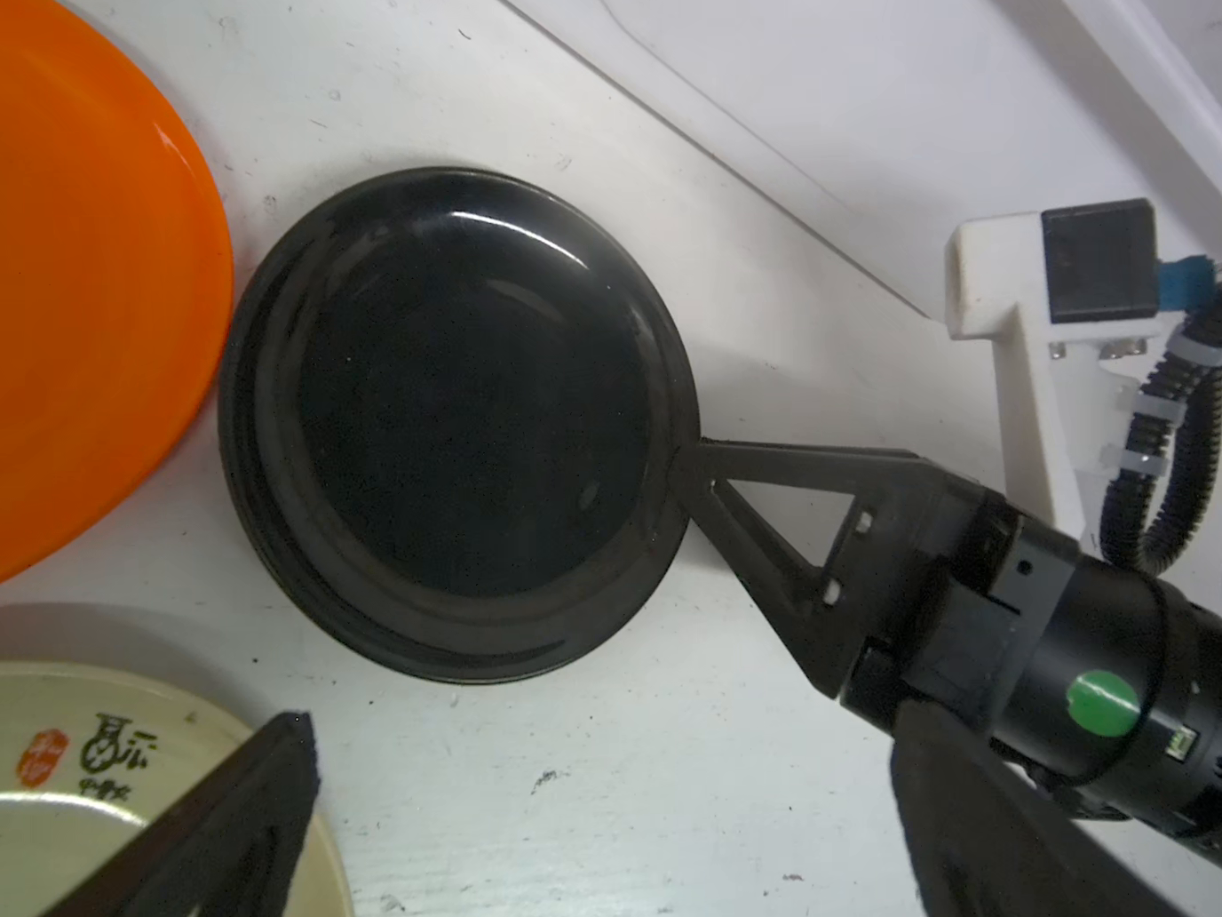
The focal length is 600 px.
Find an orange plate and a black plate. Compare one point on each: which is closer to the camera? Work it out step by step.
Orange plate: pixel (3, 255), depth ≈ 14.0 cm
Black plate: pixel (458, 410), depth ≈ 19.1 cm
Depths: 14.0 < 19.1
Closer to the camera: orange plate
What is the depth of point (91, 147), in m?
0.151
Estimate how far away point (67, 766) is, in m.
0.128
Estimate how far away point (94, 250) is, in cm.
14.9
